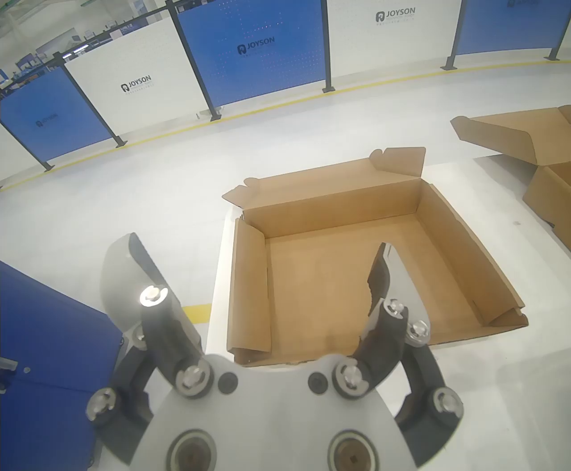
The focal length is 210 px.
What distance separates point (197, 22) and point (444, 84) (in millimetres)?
2568

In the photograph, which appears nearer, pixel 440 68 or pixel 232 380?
pixel 232 380

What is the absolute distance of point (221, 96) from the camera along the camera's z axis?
251.2 cm

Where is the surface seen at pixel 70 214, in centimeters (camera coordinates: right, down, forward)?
(-209.7, -22.0, 206.8)

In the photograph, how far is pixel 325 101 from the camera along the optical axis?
2385mm

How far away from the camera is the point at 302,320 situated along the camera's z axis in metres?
0.30

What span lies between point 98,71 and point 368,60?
2970mm

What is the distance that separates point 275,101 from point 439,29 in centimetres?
189.8

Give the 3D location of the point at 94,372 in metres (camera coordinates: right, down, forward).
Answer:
(-0.827, 0.622, 0.906)

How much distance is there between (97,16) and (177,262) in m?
2.72

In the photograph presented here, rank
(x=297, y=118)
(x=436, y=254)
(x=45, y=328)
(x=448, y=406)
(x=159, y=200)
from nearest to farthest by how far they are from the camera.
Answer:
(x=448, y=406) → (x=436, y=254) → (x=45, y=328) → (x=159, y=200) → (x=297, y=118)

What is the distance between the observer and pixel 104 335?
3.287ft

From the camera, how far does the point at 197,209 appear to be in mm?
1683

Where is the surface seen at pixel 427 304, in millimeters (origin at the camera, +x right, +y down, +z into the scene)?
(205, 93, 282)

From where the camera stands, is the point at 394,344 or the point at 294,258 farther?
the point at 294,258

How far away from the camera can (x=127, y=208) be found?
6.219ft

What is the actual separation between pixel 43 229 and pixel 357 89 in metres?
3.72

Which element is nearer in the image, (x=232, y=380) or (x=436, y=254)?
(x=232, y=380)

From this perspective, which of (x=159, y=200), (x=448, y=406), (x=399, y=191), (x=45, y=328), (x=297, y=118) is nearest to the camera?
(x=448, y=406)

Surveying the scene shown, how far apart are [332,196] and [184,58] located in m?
2.76

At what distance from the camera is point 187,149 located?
2360 mm

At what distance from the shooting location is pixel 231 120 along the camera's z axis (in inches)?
101.67

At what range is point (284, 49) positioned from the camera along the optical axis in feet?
7.07
